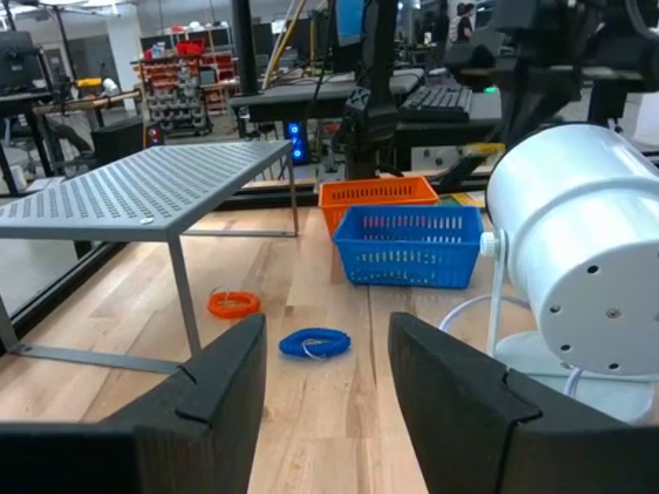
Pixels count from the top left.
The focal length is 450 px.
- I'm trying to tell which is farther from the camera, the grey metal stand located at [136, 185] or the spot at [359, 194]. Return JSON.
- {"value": "spot at [359, 194]"}
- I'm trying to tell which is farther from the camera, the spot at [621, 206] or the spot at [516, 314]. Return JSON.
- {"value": "spot at [516, 314]"}
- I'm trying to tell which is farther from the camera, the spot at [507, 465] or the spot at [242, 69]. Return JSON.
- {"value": "spot at [242, 69]"}
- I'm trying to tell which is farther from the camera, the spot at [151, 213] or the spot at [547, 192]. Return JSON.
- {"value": "spot at [151, 213]"}
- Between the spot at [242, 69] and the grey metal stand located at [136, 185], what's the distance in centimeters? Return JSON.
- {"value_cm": 84.5}
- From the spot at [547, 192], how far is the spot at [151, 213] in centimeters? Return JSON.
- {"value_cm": 28.0}
